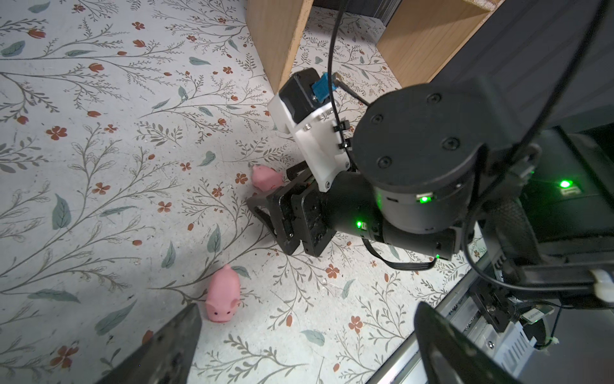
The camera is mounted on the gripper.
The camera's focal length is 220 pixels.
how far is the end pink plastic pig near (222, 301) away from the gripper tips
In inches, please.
5.6
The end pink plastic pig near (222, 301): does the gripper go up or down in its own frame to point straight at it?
down
